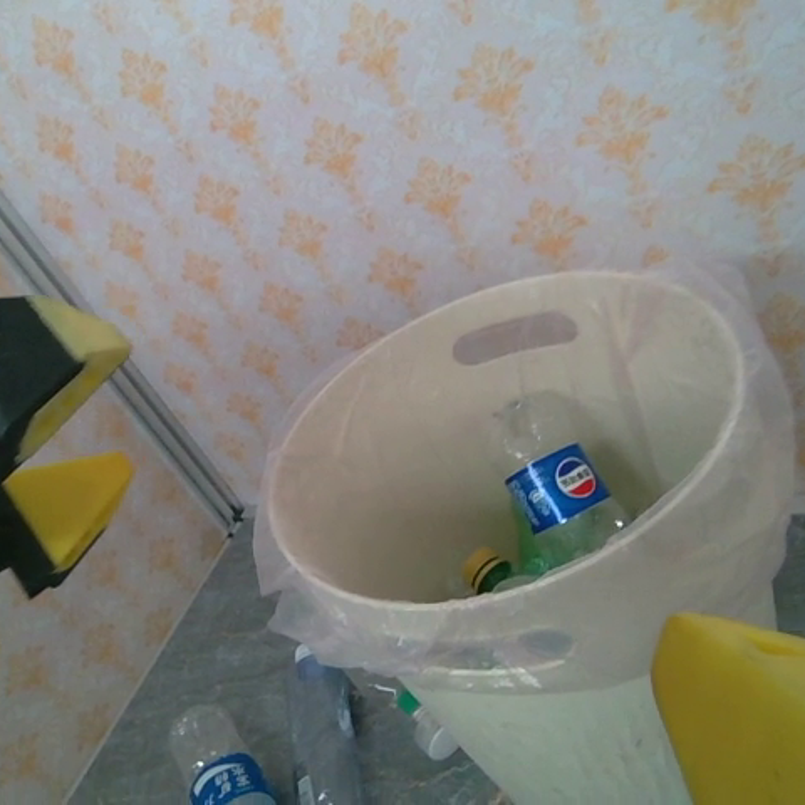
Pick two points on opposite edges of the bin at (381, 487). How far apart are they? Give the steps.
Physical size: about 25.6 cm
Opposite edges: (255, 535), (784, 535)
Size in pixels = 784 - 255 = 529 px
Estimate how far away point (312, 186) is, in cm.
58.2
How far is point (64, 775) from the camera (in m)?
0.76
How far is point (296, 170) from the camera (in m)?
0.58
